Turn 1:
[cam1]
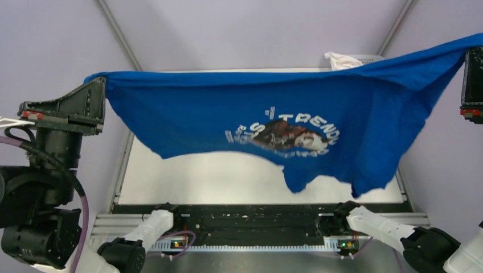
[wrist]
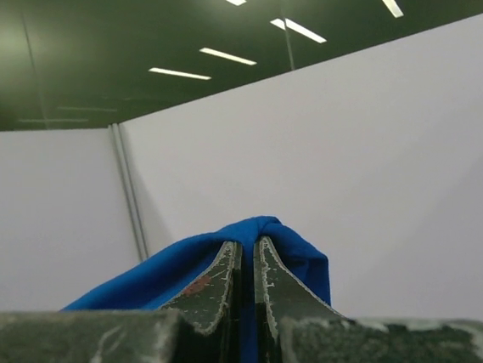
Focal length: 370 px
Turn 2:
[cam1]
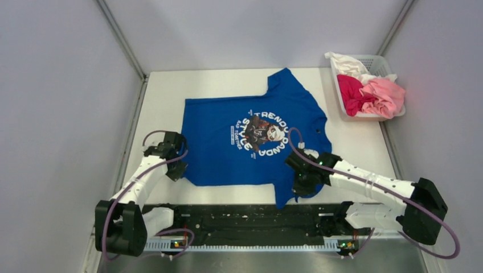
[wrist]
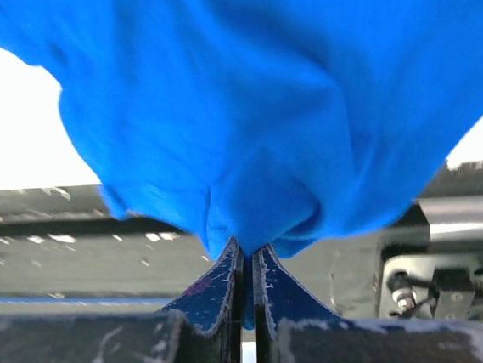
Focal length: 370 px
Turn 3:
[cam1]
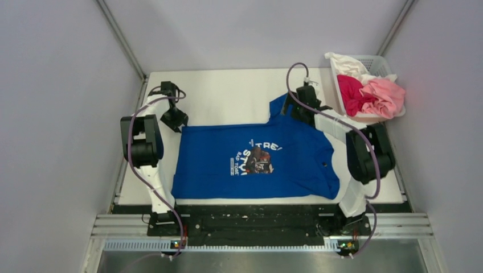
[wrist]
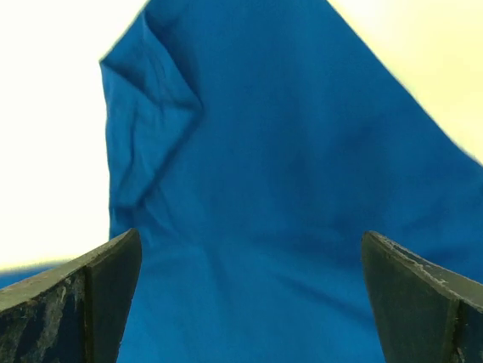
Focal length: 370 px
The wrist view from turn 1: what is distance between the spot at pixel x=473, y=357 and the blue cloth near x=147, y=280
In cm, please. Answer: 14.6
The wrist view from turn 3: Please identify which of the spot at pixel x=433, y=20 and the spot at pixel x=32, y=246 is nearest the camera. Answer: spot at pixel x=433, y=20
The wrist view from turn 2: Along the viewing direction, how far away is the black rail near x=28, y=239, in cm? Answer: 22.8
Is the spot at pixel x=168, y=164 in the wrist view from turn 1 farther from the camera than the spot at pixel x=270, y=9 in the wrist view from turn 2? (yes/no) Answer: Yes
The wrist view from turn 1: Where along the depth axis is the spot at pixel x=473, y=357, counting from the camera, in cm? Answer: 3.1
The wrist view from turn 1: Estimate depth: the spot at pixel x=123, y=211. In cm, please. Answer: 115.0
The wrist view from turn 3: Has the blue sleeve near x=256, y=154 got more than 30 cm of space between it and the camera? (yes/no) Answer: No
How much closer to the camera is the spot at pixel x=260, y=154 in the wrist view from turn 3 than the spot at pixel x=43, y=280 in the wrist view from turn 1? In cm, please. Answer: 74.3
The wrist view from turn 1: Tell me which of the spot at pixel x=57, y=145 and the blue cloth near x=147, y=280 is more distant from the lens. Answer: spot at pixel x=57, y=145
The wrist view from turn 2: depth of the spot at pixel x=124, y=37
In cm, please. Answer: 13.6
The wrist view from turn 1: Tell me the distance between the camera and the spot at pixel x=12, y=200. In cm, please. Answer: 91.9
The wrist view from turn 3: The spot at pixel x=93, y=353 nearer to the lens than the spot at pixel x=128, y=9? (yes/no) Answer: Yes
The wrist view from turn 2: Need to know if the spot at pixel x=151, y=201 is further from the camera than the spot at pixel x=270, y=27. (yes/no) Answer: Yes
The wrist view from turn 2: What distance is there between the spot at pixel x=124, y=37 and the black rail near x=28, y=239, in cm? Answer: 15.3
